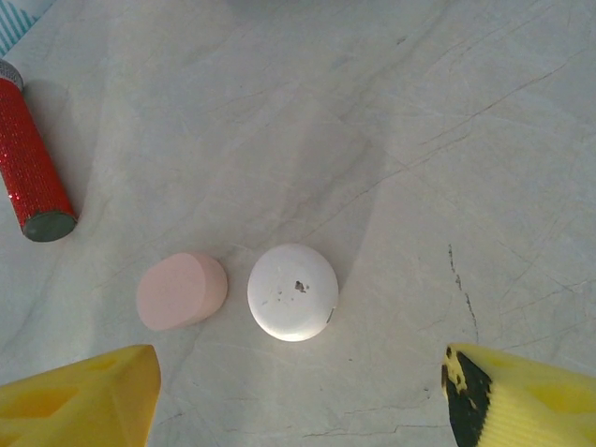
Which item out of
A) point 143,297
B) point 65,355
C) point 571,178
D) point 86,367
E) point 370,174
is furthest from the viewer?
point 65,355

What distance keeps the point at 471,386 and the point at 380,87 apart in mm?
159

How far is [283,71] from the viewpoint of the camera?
8.99 inches

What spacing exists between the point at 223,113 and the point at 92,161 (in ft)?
0.480

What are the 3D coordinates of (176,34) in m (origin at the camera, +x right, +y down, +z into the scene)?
(-0.094, -0.147, 0.283)

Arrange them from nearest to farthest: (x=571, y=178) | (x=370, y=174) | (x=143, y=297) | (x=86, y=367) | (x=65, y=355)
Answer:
(x=86, y=367), (x=571, y=178), (x=370, y=174), (x=143, y=297), (x=65, y=355)

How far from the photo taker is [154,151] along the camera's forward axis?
0.277 metres

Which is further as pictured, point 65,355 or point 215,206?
point 65,355

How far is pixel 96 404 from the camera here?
66 millimetres

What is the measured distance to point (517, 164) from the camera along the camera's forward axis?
0.160m

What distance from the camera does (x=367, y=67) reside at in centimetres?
20.1

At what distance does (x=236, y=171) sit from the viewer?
235 millimetres

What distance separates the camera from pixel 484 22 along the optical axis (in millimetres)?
175

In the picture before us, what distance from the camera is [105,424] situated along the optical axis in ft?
0.225

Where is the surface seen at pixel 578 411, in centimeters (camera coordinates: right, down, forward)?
(5.0, 3.4, 6.6)

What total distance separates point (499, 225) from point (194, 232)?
17.9 cm

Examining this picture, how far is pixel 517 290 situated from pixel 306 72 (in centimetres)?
16.0

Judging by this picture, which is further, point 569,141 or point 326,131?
point 326,131

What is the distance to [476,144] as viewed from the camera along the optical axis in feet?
0.555

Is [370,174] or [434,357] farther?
[370,174]

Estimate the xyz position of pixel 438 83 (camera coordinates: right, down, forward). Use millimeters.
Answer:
(69, -69, 181)

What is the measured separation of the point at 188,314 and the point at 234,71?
0.527 ft

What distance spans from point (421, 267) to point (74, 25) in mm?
403
